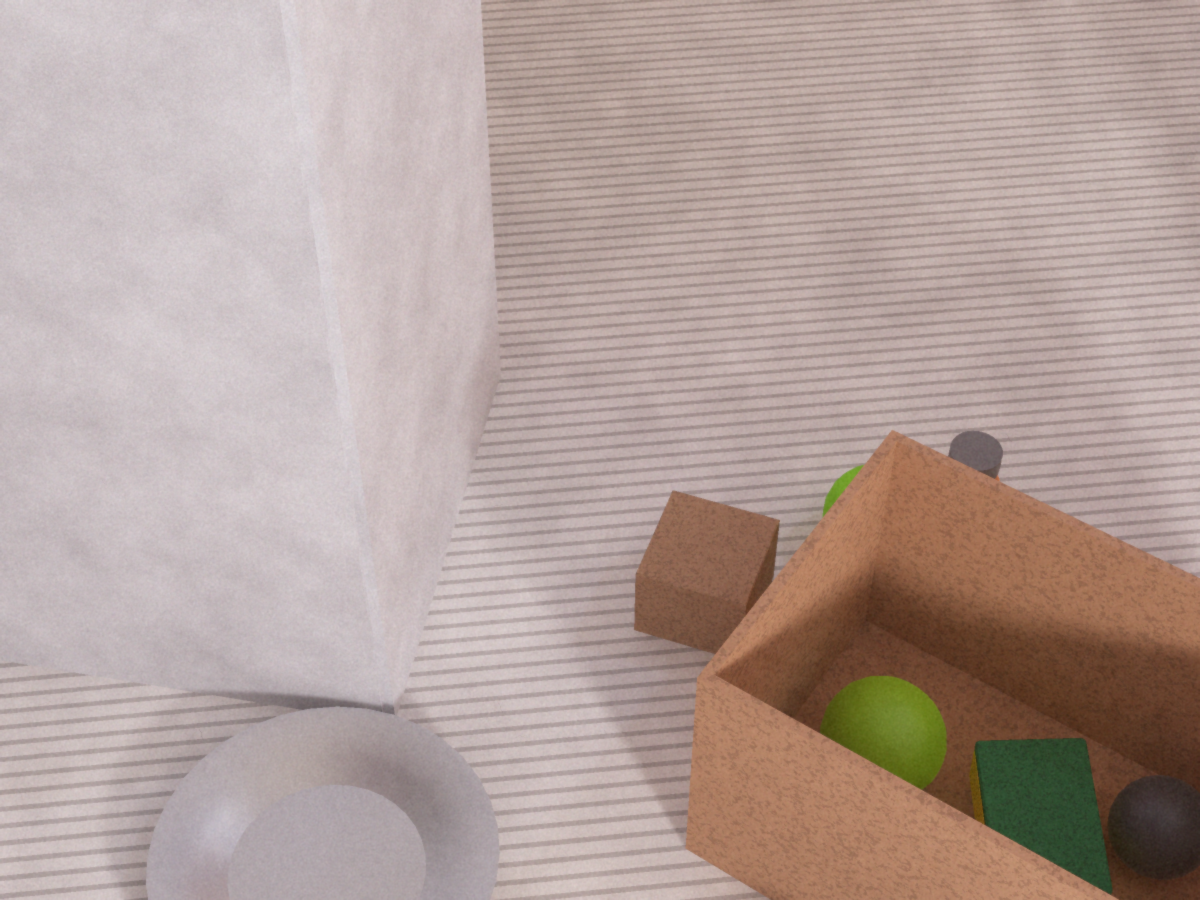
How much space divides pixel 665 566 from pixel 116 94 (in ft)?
1.546

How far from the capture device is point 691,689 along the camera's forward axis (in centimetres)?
118.1

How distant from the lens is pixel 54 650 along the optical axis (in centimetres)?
117.4

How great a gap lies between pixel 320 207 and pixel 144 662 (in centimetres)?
41.0

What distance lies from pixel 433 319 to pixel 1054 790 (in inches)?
16.98

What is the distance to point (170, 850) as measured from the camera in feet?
3.574

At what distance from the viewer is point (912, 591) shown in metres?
1.164

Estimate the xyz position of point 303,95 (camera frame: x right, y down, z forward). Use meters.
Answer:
(-0.122, -0.146, 0.813)

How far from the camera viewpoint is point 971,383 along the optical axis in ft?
4.411

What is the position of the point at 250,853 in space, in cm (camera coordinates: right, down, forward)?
(-19.6, 22.6, 110.4)

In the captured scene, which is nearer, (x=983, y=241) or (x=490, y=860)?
(x=490, y=860)

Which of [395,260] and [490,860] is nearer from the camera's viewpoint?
[395,260]

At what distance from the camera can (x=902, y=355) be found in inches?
53.60

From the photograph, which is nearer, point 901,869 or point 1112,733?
point 901,869

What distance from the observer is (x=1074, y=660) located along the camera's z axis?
1117 millimetres

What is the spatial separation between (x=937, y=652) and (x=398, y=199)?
1.442 ft

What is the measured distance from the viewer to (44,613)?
114.5cm

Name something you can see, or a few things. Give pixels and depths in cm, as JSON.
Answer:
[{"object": "ball", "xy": [1157, 827], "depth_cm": 105.8}, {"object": "box", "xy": [703, 571], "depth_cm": 116.6}]
